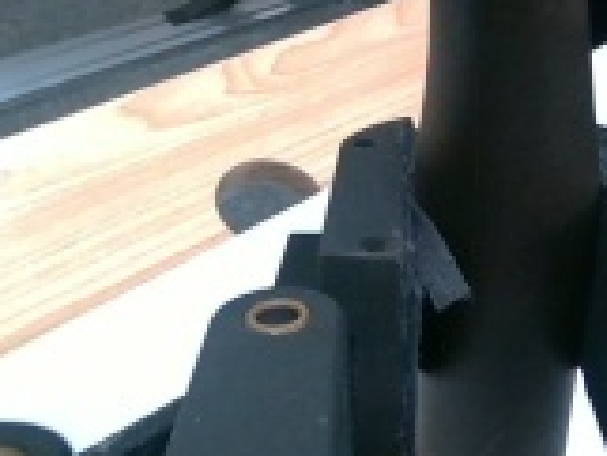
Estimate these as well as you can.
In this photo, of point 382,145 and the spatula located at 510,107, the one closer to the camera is the spatula located at 510,107.
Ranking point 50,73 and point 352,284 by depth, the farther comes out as point 50,73.
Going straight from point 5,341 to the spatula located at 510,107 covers 10 inches.
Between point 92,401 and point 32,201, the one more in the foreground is point 92,401.
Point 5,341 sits 12 inches from the camera.
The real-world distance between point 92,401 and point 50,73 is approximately 44 inches.
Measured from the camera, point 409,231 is 3 inches away.
